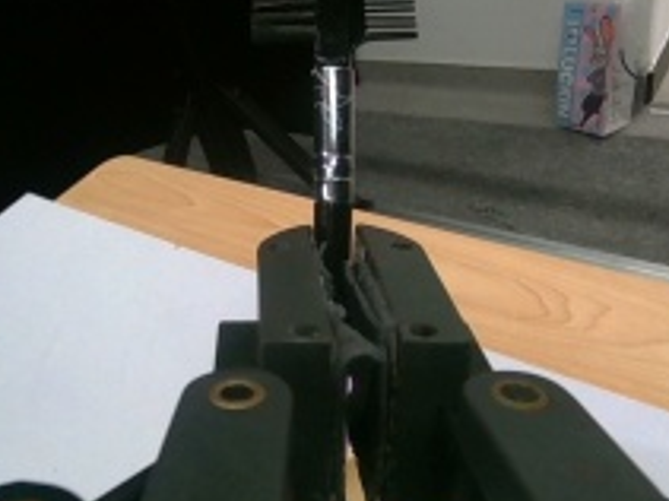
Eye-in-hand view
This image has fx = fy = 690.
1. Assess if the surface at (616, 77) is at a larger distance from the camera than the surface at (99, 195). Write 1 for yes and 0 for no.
1
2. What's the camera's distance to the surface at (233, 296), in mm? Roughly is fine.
436 mm
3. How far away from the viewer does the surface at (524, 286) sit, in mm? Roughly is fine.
417 mm
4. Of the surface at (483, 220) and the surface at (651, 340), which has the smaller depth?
the surface at (651, 340)
